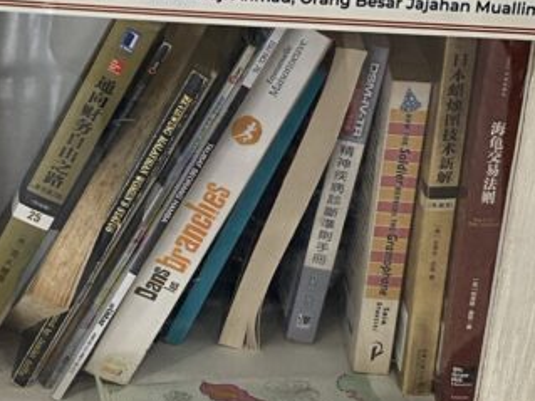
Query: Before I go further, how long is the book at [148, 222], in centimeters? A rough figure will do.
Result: 24 centimeters
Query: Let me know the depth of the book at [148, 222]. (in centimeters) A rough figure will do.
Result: 106 centimeters
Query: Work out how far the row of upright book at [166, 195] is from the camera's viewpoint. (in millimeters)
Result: 1058 millimeters
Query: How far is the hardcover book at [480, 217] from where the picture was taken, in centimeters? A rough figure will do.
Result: 100 centimeters
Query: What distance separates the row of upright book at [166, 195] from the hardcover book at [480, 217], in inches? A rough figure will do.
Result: 7 inches
